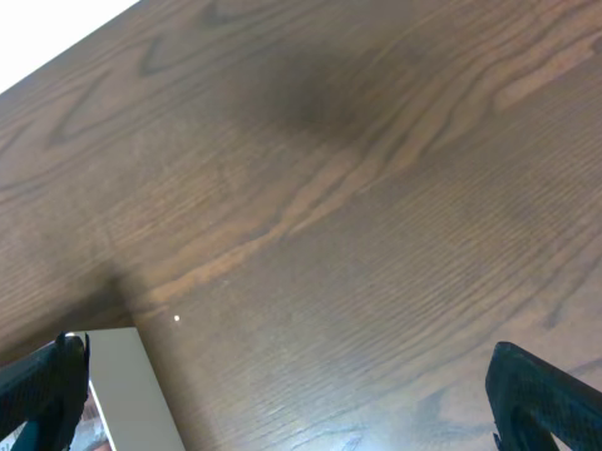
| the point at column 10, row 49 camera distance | 18 inches. |
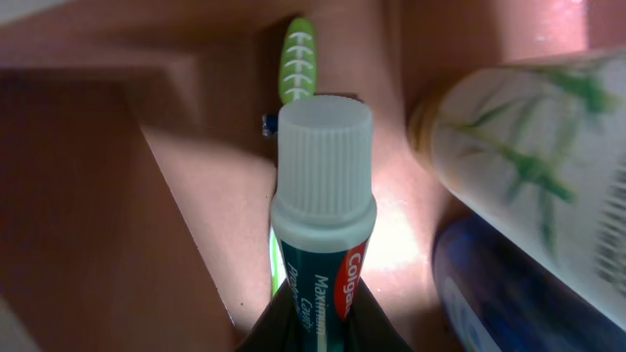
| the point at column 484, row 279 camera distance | 5 inches. |
